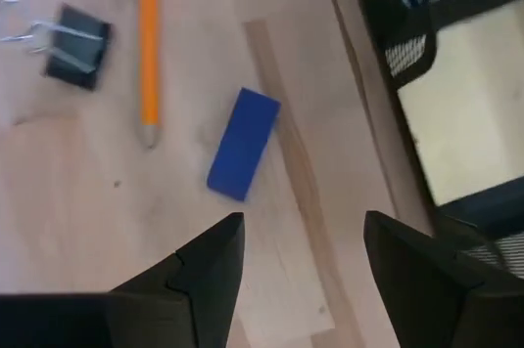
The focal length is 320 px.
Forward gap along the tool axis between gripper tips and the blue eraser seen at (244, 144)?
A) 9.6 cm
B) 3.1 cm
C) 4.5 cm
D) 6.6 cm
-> C
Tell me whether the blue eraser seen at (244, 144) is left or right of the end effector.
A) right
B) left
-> B
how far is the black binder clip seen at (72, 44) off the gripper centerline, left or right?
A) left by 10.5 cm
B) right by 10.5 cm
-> A
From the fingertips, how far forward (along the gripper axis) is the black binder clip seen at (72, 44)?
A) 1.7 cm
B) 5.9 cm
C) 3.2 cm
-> B
